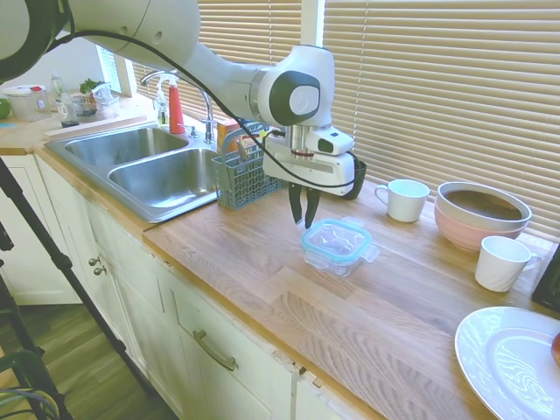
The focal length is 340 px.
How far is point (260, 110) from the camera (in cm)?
54.6
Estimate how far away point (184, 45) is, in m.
0.381
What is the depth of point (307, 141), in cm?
62.0
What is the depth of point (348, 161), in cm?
62.1
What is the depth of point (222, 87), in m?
0.578
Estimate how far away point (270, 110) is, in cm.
53.0
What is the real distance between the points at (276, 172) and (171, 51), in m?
0.374
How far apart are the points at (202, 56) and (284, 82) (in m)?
0.133
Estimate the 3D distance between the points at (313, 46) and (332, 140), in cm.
15.6
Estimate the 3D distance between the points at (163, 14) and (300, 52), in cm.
27.0
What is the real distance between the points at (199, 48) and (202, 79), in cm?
4.4
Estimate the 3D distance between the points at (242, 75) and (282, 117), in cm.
10.3
